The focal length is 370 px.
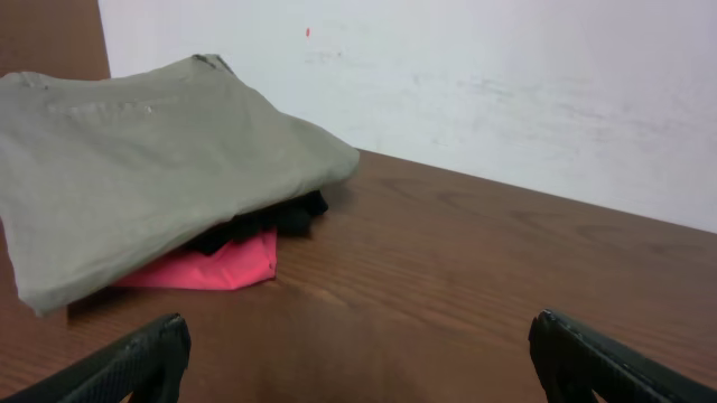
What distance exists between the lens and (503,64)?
521 millimetres

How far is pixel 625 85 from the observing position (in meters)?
0.506

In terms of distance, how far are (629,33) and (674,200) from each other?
0.917ft

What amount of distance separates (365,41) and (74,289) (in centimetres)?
46.8

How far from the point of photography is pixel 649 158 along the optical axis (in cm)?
54.6

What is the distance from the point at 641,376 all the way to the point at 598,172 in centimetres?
60.9

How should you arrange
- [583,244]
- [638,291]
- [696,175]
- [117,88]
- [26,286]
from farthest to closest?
[696,175]
[583,244]
[638,291]
[117,88]
[26,286]

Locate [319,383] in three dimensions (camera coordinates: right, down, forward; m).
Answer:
(-0.029, 0.128, 0.256)

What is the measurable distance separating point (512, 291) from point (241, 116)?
327 millimetres

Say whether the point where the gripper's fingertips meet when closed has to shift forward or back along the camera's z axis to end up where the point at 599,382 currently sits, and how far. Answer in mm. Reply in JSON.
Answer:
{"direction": "back", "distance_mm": 25}

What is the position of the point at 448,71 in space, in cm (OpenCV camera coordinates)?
(13.0, -19.4, 53.8)

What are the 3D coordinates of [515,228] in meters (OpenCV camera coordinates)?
(0.208, 0.036, 0.487)

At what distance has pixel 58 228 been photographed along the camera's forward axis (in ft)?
0.760

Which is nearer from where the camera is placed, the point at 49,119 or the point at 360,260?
the point at 49,119

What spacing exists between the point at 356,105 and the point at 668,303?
1.573ft

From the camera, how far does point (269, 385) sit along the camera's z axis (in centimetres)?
24.8

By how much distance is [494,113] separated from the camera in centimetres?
55.4

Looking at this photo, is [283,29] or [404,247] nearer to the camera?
[404,247]

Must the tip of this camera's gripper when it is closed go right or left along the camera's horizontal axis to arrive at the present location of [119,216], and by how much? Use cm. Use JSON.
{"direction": "left", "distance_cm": 16.3}

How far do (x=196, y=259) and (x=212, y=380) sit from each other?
101 mm

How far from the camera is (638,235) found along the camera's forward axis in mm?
530

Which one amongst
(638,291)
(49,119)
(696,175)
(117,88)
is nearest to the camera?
(49,119)

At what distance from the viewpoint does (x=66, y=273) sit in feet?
0.728

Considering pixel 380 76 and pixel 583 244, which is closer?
pixel 583 244

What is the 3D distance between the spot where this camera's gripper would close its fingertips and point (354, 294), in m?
0.245

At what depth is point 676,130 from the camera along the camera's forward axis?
0.521 meters

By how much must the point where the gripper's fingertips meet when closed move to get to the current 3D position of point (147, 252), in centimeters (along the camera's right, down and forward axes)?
(-14.4, 0.1, 15.0)
